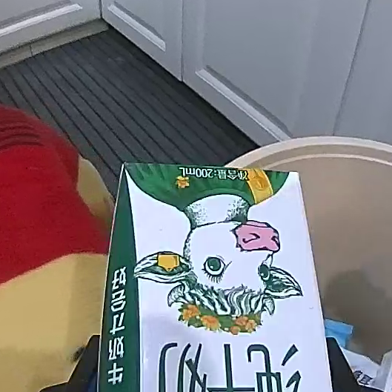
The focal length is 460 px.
Tell me which of the point at (46, 20) and the milk carton at (226, 377) sits nearer to the lens.
[A] the point at (46, 20)
[B] the milk carton at (226, 377)
[B] the milk carton at (226, 377)
Please tell me the depth of the point at (152, 75) as seen from the camera.
[A] 116.2 cm
[B] 53.6 cm
[A] 116.2 cm
From where this photo was taken, how far away is the point at (383, 71)?
[A] 57.5 cm
[B] 112.6 cm
[A] 57.5 cm
Which has more distance from the camera: the point at (122, 131) or the point at (267, 368)?
[A] the point at (267, 368)
[B] the point at (122, 131)
[B] the point at (122, 131)
Give me the depth of the point at (44, 184).
[A] 20.6 cm
[B] 10.8 cm
[A] 20.6 cm
What distance is there between the point at (321, 155) and the point at (44, 184)?
[A] 8.0 cm
[B] 20.9 cm
[C] 12.9 cm
[B] 20.9 cm
What distance separates the point at (321, 155) from the camera?
[A] 20.6 cm
[B] 7.9 cm
[C] 12.8 cm
[D] 33.3 cm
[D] 33.3 cm
